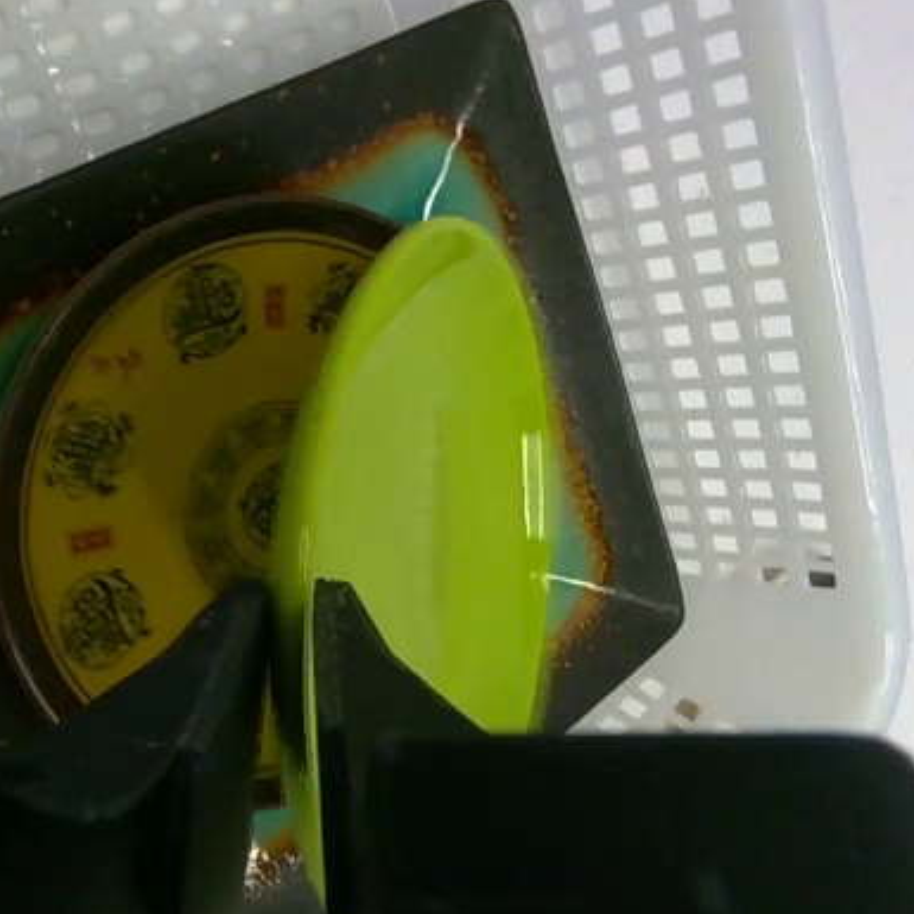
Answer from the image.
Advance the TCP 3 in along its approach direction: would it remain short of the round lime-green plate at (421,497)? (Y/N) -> N
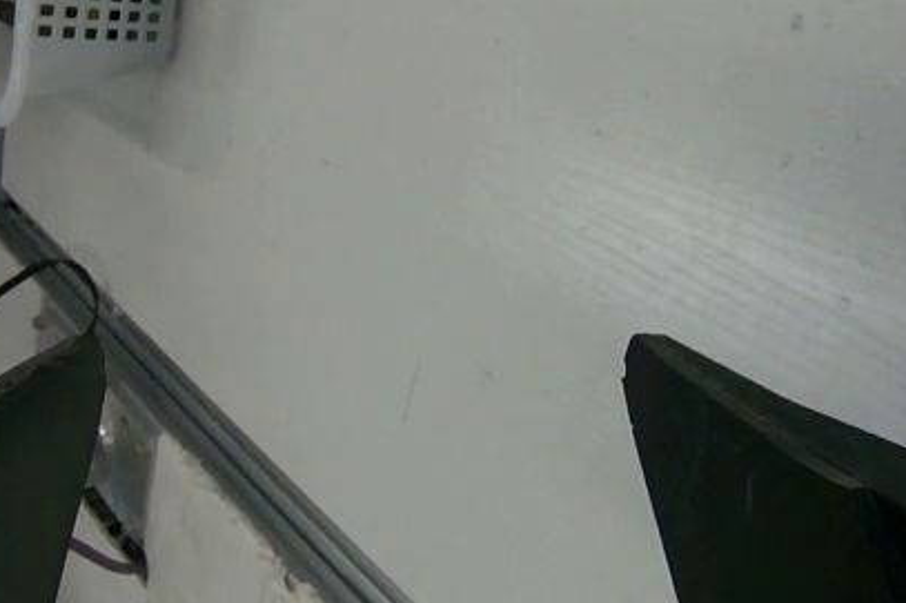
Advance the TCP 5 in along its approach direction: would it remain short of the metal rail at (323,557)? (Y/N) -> N
